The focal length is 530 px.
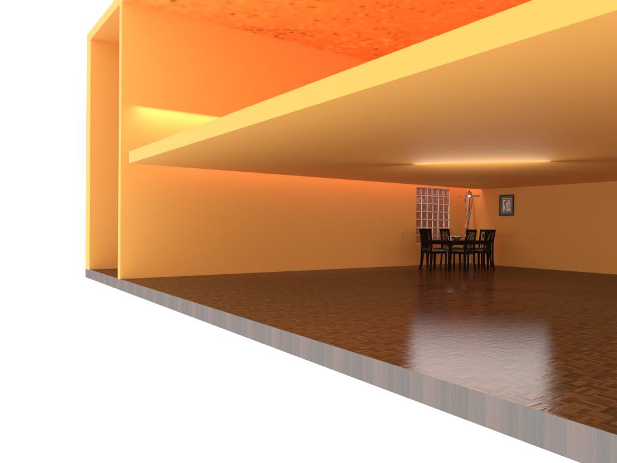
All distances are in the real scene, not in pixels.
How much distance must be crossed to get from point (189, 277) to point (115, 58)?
4.54 m

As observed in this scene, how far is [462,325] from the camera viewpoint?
179 inches

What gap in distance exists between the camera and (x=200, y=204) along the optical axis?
8828 mm

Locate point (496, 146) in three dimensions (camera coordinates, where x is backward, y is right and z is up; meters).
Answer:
(-5.77, 2.03, 0.92)

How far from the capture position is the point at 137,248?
325 inches

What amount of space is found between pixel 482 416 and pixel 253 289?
15.1ft

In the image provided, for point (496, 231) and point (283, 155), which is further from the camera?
point (496, 231)

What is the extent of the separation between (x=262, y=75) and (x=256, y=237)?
2.87 m

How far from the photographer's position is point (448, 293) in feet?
22.2

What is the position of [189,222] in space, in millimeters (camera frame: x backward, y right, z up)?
(-8715, -1941, 152)

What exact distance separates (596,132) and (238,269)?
19.7 feet

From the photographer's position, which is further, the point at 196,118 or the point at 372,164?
the point at 196,118

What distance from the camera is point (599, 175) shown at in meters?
8.85

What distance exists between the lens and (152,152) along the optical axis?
22.5 ft

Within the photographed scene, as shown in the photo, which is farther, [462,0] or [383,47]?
[383,47]

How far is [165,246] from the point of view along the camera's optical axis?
8.50 metres

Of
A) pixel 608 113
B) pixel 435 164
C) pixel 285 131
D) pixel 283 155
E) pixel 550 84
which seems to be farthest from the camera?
pixel 435 164

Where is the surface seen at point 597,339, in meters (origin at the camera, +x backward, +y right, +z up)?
(-4.01, 2.17, -0.81)

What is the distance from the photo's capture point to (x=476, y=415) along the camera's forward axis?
2.72 m

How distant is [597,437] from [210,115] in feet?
25.5

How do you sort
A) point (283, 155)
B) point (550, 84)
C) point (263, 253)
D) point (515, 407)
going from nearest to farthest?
point (515, 407) → point (550, 84) → point (283, 155) → point (263, 253)

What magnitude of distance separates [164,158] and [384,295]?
340 centimetres

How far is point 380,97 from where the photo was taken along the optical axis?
3.65m
